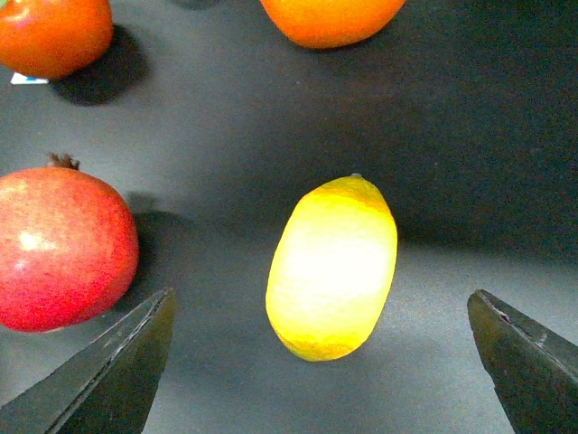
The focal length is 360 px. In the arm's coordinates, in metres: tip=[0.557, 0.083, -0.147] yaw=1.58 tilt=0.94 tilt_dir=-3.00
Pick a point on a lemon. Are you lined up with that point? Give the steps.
Lemon: pixel (332, 268)
Where the gripper would land if lowered straight down: (325, 320)
Gap right in the picture ≈ 0.003 m
Gap up in the picture ≈ 0.018 m
Picture right, in the arm's axes = (cos(yaw), sin(yaw)) = (cos(1.58), sin(1.58)) = (-0.009, 1.000)
Picture up, in the arm's axes = (-sin(yaw), cos(yaw)) = (-1.000, -0.009)
Move = gap right × picture right + gap up × picture up = 0.003 × (-0.009, 1.000) + 0.018 × (-1.000, -0.009) = (-0.018, 0.003) m
New position = tip + move = (0.557, 0.083) + (-0.018, 0.003) = (0.539, 0.086) m
Distance to move = √((-0.018)² + 0.003²) = 0.018 m
Lined up (within 0.02 m)? 0.018 < 0.02, so yes
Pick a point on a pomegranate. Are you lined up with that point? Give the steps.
Pomegranate: pixel (59, 249)
Where the gripper would land if lowered straight down: (325, 320)
Gap right in the picture ≈ -0.109 m
Gap up in the picture ≈ 0.027 m
Picture right, in the arm's axes = (cos(yaw), sin(yaw)) = (cos(1.58), sin(1.58)) = (-0.009, 1.000)
Picture up, in the arm's axes = (-sin(yaw), cos(yaw)) = (-1.000, -0.009)
Move = gap right × picture right + gap up × picture up = -0.109 × (-0.009, 1.000) + 0.027 × (-1.000, -0.009) = (-0.026, -0.109) m
New position = tip + move = (0.557, 0.083) + (-0.026, -0.109) = (0.531, -0.026) m
Distance to move = √((-0.026)² + (-0.109)²) = 0.112 m
Lined up (within 0.02 m)? 0.112 ≥ 0.02, so no
